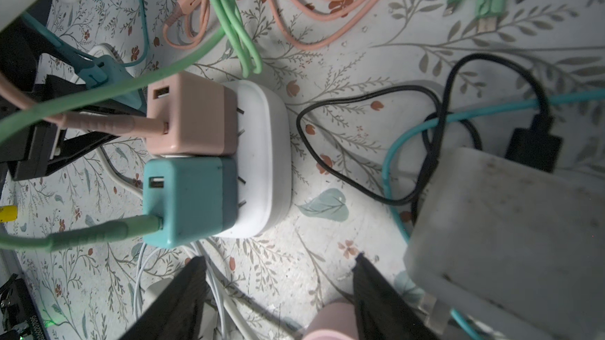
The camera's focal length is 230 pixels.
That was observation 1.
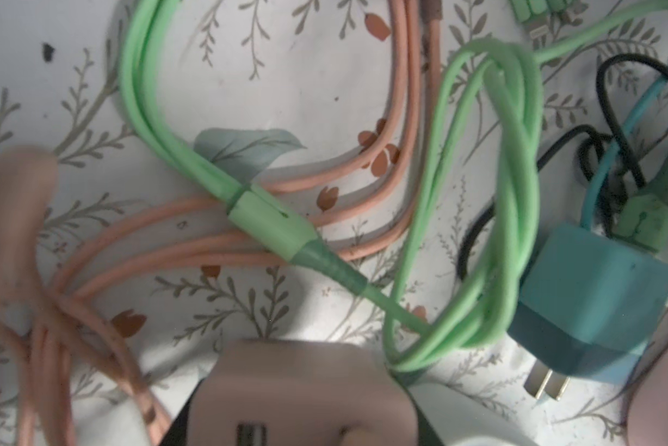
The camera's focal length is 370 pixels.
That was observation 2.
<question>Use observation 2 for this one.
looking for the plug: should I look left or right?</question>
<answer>right</answer>
